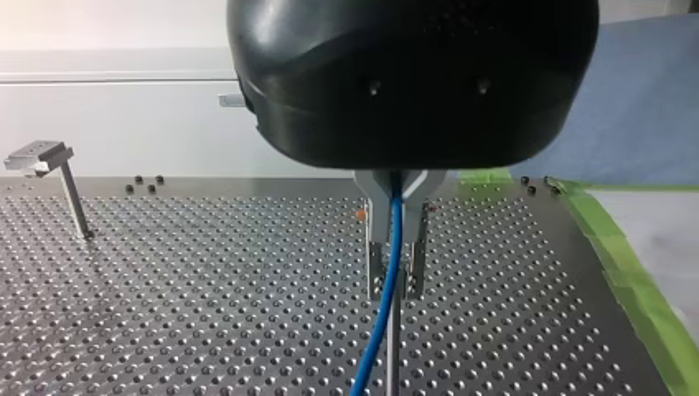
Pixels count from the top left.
| extra camera distance the surface at (182,195) compared to the surface at (500,375) (millimetres) | 275 |
| extra camera distance the surface at (272,182) compared to the surface at (440,266) (millimetres) | 182 |
| depth reading for the surface at (40,215) (millimetres) | 611 |
| depth to the surface at (464,221) (millimetres) | 583 |
| depth of the surface at (56,155) (millimetres) | 490 |
